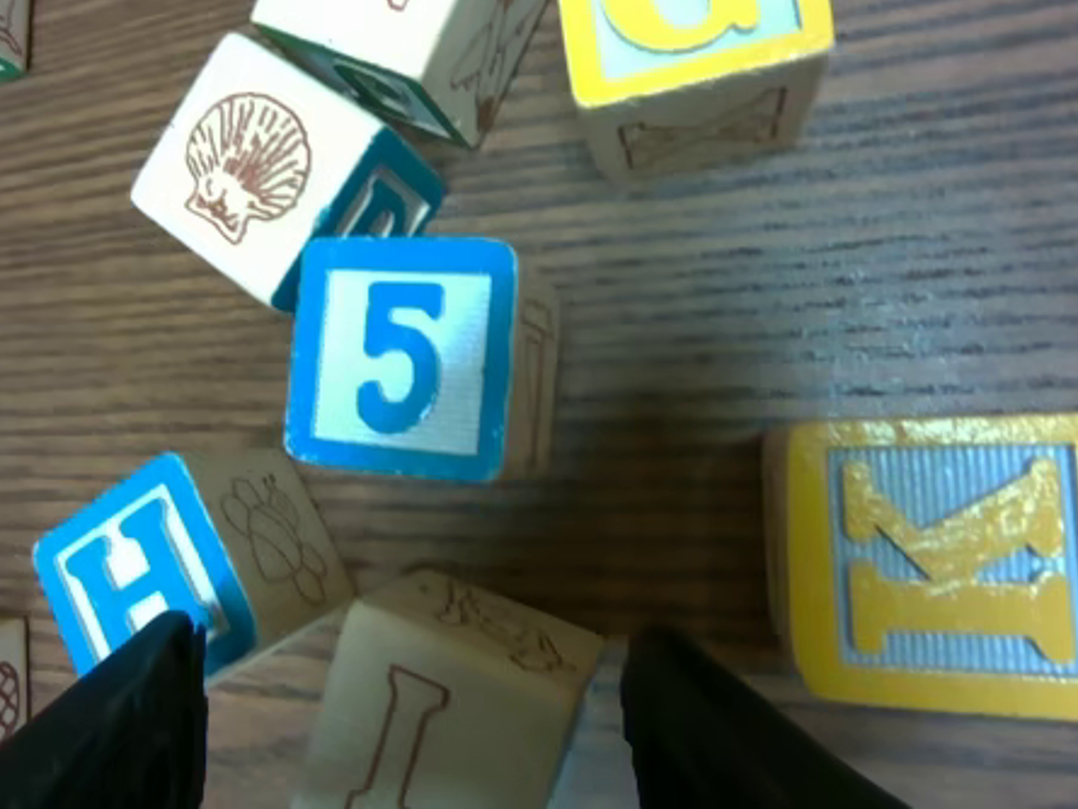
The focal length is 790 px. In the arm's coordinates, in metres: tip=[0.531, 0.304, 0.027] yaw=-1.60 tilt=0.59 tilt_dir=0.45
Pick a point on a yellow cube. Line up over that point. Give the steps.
Yellow cube: at (955, 601)
Spot straight below the gripper: (431, 657)
Gap right in the picture ≈ 0.056 m
Gap up in the picture ≈ 0.010 m
Picture right, in the arm's axes = (cos(yaw), sin(yaw)) = (cos(-1.60), sin(-1.60)) = (-0.029, -1.000)
Picture up, in the arm's axes = (-sin(yaw), cos(yaw)) = (1.000, -0.029)
Move = gap right * picture right + gap up * picture up = 0.056 * (-0.029, -1.000) + 0.010 * (1.000, -0.029) = (0.008, -0.056) m
Target = tip + move = (0.531, 0.304) + (0.008, -0.056) = (0.539, 0.248) m
Length of the move = sqrt(0.008^2 + (-0.056)^2) = 0.057 m
Lined up before moving (within 0.02 m)? 0.057 >= 0.02, so no
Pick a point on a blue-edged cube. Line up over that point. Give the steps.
Blue-edged cube: at (427, 323)
Spot straight below the gripper: (431, 657)
Gap right in the picture ≈ 0.000 m
Gap up in the picture ≈ 0.040 m
Picture right, in the arm's axes = (cos(yaw), sin(yaw)) = (cos(-1.60), sin(-1.60)) = (-0.029, -1.000)
Picture up, in the arm's axes = (-sin(yaw), cos(yaw)) = (1.000, -0.029)
Move = gap right * picture right + gap up * picture up = 0.000 * (-0.029, -1.000) + 0.040 * (1.000, -0.029) = (0.040, -0.001) m
Target = tip + move = (0.531, 0.304) + (0.040, -0.001) = (0.571, 0.303) m
Length of the move = sqrt(0.040^2 + (-0.001)^2) = 0.040 m
Lined up before moving (within 0.02 m)? 0.040 >= 0.02, so no
